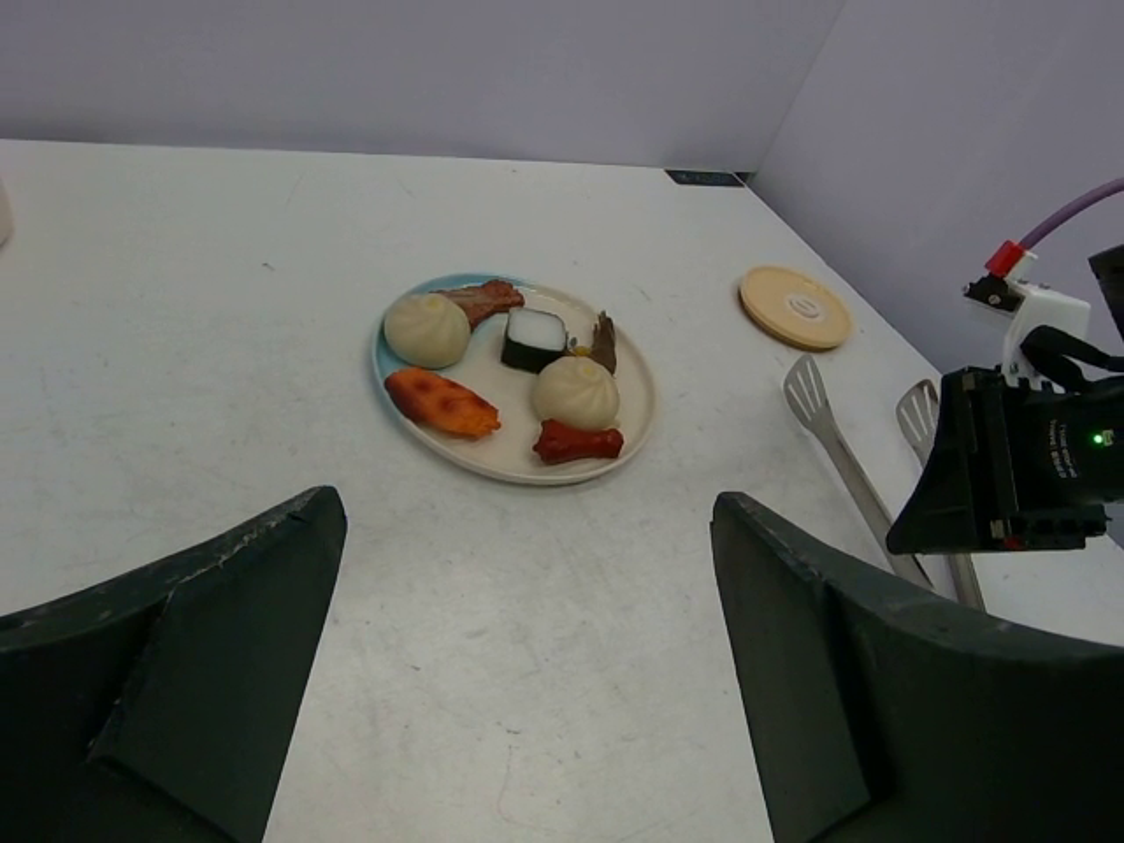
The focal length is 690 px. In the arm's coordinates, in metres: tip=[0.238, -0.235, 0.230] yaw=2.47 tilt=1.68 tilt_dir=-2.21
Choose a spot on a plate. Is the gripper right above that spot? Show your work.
Plate: pixel (501, 457)
Going straight down, the gripper lands at: (388, 812)
Error right in the picture ~ 0.035 m
Error up in the picture ~ 0.209 m
Picture right, in the arm's axes = (cos(yaw), sin(yaw)) = (cos(2.47), sin(2.47)) = (-0.783, 0.622)
Picture up, in the arm's axes = (-sin(yaw), cos(yaw)) = (-0.622, -0.783)
Move = error right * picture right + error up * picture up = 0.035 * (-0.783, 0.622) + 0.209 * (-0.622, -0.783) = (-0.157, -0.142) m
Goal = tip + move = (0.238, -0.235) + (-0.157, -0.142) = (0.081, -0.377) m
Length of the move = sqrt((-0.157)**2 + (-0.142)**2) = 0.212 m
Lined up (within 0.02 m)? 0.212 >= 0.02, so no
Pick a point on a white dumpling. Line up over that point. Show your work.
White dumpling: pixel (427, 329)
Going straight down, the gripper lands at: (388, 812)
Error right in the picture ~ -0.029 m (measured in the arm's xy plane; from this camera angle, the point appears right of the landing spot)
Error up in the picture ~ 0.277 m
Picture right, in the arm's axes = (cos(yaw), sin(yaw)) = (cos(2.47), sin(2.47)) = (-0.783, 0.622)
Picture up, in the arm's axes = (-sin(yaw), cos(yaw)) = (-0.622, -0.783)
Move = error right * picture right + error up * picture up = -0.029 * (-0.783, 0.622) + 0.277 * (-0.622, -0.783) = (-0.150, -0.235) m
Goal = tip + move = (0.238, -0.235) + (-0.150, -0.235) = (0.088, -0.470) m
Length of the move = sqrt((-0.150)**2 + (-0.235)**2) = 0.279 m
Lined up before moving (within 0.02 m)? 0.279 >= 0.02, so no
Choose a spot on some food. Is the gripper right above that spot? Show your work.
Food: pixel (431, 399)
Going straight down, the gripper lands at: (388, 812)
Error right in the picture ~ -0.017 m (measured in the arm's xy plane; from this camera angle, the point appears right of the landing spot)
Error up in the picture ~ 0.224 m
Picture right, in the arm's axes = (cos(yaw), sin(yaw)) = (cos(2.47), sin(2.47)) = (-0.783, 0.622)
Picture up, in the arm's axes = (-sin(yaw), cos(yaw)) = (-0.622, -0.783)
Move = error right * picture right + error up * picture up = -0.017 * (-0.783, 0.622) + 0.224 * (-0.622, -0.783) = (-0.126, -0.186) m
Goal = tip + move = (0.238, -0.235) + (-0.126, -0.186) = (0.112, -0.421) m
Length of the move = sqrt((-0.126)**2 + (-0.186)**2) = 0.225 m
Lined up (within 0.02 m)? 0.225 >= 0.02, so no
